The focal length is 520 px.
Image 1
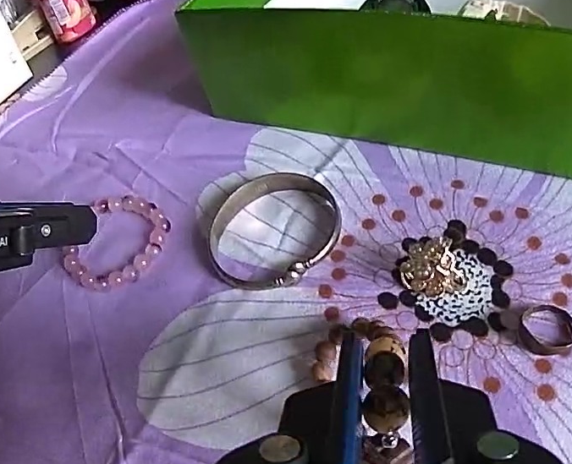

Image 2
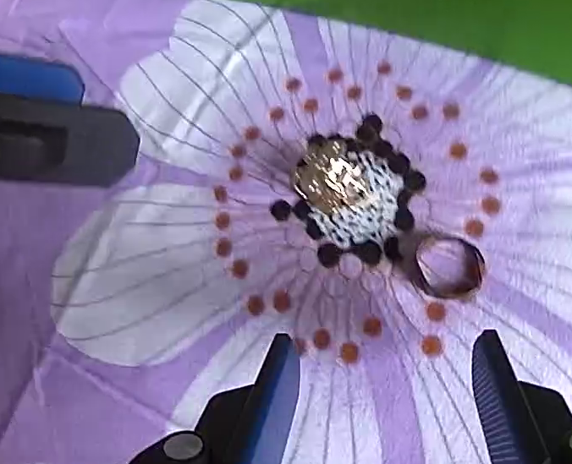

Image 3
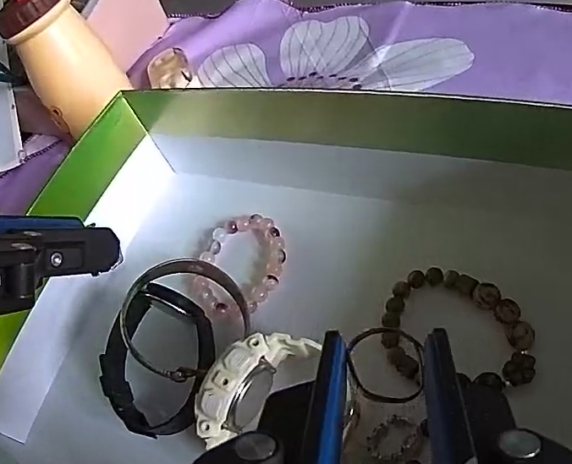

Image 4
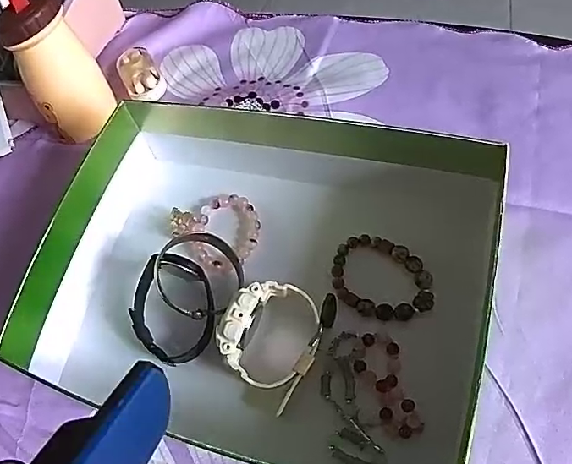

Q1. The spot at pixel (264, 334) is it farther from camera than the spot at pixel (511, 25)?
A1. No.

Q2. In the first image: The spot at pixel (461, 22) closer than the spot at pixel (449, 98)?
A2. Yes.

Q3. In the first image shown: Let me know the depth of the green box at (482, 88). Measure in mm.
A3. 195

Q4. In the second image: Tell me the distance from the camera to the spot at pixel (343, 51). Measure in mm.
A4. 196

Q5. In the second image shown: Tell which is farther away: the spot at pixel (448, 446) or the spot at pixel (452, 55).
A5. spot at pixel (452, 55)

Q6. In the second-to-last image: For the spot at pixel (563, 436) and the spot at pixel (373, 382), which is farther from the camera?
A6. spot at pixel (373, 382)

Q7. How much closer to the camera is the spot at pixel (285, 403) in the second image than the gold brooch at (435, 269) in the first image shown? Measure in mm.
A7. 83

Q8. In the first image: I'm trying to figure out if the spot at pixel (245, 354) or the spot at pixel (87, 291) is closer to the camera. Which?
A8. spot at pixel (245, 354)

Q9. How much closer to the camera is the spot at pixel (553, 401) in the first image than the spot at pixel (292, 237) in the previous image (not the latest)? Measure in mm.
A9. 128

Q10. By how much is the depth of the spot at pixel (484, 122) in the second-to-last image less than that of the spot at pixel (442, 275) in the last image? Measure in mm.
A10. 134

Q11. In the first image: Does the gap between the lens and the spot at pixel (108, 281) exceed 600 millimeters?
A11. No.

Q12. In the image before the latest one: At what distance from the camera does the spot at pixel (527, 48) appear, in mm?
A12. 306

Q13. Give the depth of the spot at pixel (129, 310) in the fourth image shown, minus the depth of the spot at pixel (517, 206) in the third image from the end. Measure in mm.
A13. 186

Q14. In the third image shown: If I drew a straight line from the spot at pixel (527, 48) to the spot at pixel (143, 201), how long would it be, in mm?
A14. 272

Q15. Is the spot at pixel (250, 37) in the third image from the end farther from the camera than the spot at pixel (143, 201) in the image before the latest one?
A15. No.

